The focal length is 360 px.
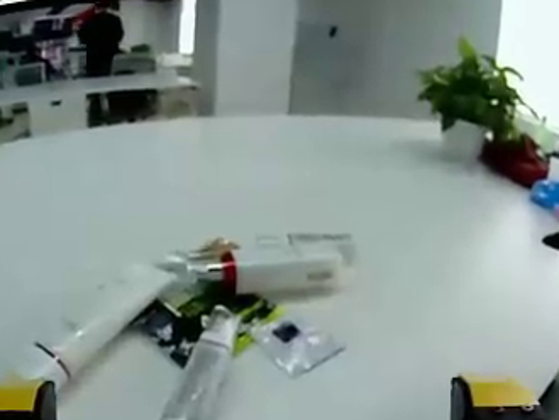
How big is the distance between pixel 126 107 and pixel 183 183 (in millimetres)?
2733

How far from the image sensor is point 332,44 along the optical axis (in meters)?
3.181

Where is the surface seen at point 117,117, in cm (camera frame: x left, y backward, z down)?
(143.0, -291.9, -85.1)

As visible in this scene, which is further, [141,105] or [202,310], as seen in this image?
[141,105]

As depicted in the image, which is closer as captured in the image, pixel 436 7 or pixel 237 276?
pixel 237 276

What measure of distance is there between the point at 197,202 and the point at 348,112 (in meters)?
2.951

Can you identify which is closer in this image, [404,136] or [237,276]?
[237,276]

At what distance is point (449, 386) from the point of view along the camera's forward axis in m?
0.268

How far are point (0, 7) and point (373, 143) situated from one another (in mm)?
6251

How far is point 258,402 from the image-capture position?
24.7 cm

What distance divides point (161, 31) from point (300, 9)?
3290 mm

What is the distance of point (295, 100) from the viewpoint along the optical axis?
3792 mm

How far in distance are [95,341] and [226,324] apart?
0.370 feet

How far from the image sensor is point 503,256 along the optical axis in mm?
498

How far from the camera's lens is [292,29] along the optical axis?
9.131 feet

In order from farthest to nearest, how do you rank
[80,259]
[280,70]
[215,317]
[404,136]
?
[280,70] > [404,136] > [80,259] > [215,317]

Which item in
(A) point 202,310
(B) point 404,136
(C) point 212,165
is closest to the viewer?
(A) point 202,310

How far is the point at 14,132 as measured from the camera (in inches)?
134.04

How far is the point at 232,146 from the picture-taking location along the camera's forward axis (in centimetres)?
87.5

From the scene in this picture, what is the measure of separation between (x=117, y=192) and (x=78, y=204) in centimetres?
7.4

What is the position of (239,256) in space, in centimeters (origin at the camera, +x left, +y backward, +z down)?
(4.0, -35.9, 4.7)

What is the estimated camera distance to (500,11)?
6.021 ft

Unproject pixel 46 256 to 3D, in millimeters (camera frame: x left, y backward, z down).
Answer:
(290, -379, 56)
